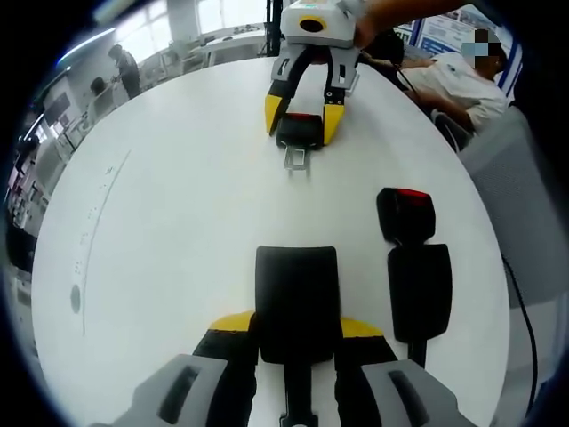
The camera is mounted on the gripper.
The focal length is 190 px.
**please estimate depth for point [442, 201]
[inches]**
~6.9 in.

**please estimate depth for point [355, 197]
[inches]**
~6.6 in.

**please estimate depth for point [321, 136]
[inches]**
~7.3 in.

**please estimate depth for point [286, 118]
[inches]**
~7.4 in.

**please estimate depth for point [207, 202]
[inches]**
~6.4 in.

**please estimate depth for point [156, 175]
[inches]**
~7.0 in.

